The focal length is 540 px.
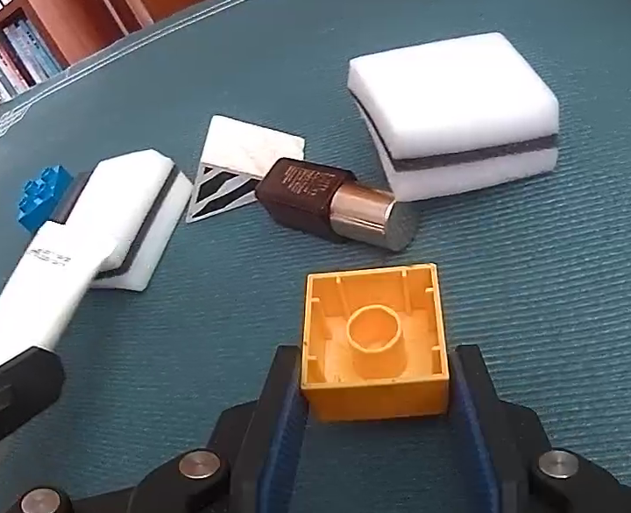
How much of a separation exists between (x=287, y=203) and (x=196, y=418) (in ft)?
0.258

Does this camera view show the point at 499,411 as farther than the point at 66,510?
Yes

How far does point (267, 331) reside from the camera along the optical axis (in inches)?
6.91

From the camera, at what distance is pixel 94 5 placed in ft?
3.630

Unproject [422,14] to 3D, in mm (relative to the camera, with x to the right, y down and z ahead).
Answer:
(56, -131, 267)

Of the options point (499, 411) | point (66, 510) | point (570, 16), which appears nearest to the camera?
point (66, 510)

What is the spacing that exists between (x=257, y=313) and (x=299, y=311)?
0.017 m

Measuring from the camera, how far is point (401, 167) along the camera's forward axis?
15.1 centimetres

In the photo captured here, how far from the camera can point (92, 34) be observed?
43.19 inches

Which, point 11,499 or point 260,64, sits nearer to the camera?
point 11,499

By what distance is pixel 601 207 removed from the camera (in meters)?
0.144

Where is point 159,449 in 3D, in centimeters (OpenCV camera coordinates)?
(-5.3, 6.4, 16.5)

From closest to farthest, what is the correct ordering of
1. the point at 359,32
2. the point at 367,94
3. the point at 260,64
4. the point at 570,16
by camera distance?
the point at 367,94
the point at 570,16
the point at 359,32
the point at 260,64

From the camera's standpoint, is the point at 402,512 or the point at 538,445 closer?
the point at 538,445

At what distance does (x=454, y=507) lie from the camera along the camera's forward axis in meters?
0.115

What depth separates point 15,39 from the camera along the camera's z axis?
107.4 cm

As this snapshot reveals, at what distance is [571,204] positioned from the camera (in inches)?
5.91

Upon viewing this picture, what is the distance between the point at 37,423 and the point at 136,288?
0.245 feet

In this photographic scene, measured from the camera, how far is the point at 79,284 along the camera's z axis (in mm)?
160

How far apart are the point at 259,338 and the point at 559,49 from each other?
0.169 meters

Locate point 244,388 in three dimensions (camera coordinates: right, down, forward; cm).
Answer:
(-2.3, 4.1, 16.5)

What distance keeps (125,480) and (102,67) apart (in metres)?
0.424
